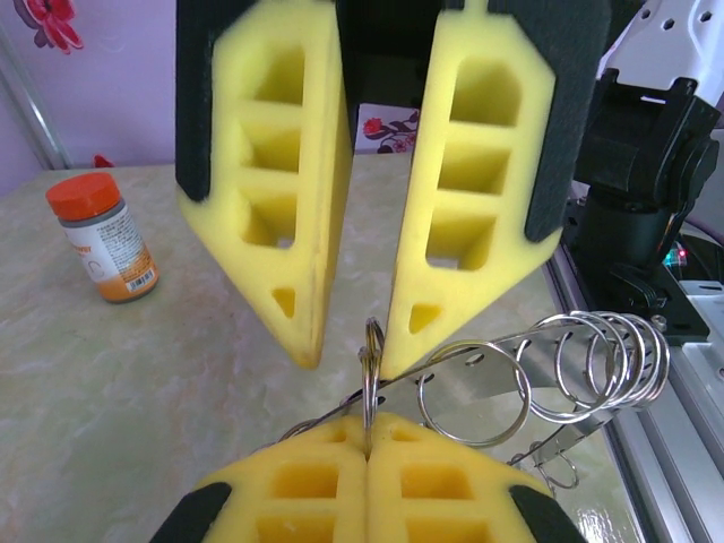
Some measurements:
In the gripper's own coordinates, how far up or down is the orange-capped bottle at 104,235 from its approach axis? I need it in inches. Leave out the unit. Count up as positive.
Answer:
-3.2
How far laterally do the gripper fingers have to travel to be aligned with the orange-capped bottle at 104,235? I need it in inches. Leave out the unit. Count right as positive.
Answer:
-8.7
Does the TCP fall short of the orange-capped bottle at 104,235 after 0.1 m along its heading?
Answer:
Yep.
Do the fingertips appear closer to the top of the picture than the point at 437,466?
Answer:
Yep.
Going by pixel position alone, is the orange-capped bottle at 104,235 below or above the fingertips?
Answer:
Above.
